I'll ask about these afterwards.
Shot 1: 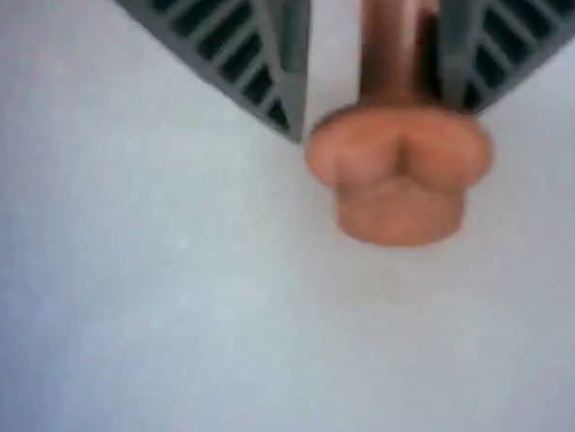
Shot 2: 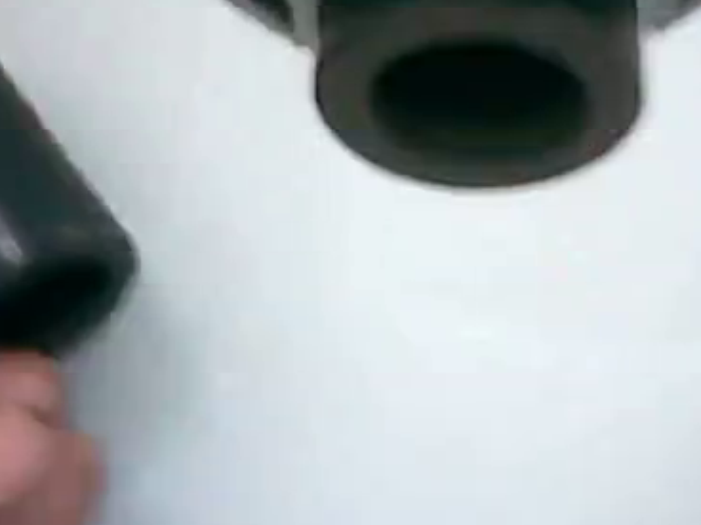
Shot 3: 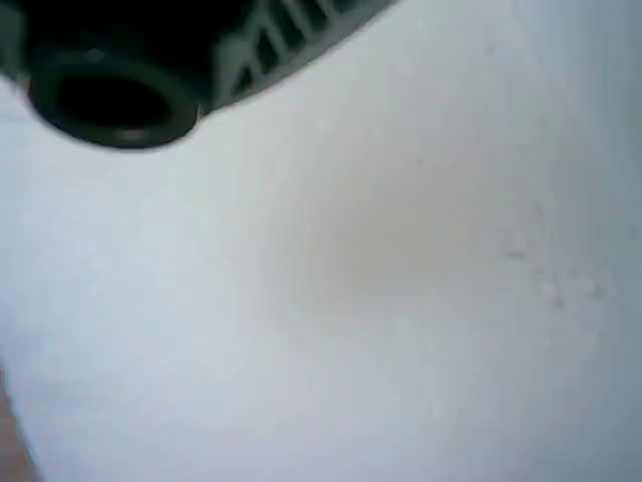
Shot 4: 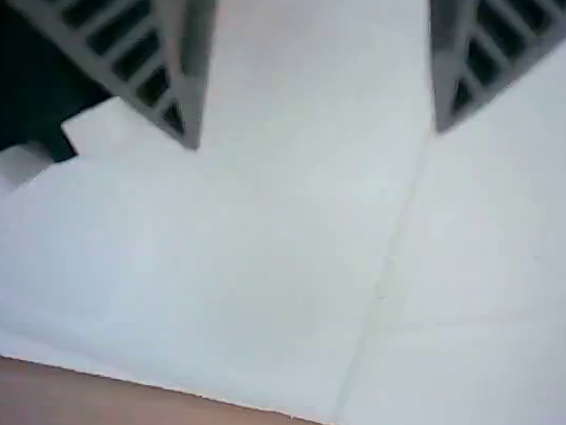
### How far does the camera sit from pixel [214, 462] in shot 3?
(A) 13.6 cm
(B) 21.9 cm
B

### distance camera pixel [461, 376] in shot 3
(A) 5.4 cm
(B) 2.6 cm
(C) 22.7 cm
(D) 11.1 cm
C

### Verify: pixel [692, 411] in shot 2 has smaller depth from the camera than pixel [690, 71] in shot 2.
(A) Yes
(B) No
B

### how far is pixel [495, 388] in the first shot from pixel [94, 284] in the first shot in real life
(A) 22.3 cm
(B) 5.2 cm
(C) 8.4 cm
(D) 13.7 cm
D

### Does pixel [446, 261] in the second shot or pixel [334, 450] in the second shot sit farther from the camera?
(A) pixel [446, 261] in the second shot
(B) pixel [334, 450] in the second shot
B

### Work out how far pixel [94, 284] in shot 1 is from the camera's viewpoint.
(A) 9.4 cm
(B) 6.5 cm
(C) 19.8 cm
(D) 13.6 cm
D

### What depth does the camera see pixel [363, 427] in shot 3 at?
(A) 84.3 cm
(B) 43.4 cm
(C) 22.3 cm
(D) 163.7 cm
C

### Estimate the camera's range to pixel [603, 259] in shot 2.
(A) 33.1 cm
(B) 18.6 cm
B

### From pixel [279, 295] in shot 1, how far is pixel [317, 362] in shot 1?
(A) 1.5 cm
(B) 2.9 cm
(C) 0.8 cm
B

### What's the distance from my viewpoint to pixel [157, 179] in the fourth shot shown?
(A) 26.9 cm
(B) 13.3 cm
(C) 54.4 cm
A

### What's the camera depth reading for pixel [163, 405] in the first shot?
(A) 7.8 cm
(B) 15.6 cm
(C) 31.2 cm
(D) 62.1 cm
B

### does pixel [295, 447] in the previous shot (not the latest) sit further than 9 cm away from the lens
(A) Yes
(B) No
A

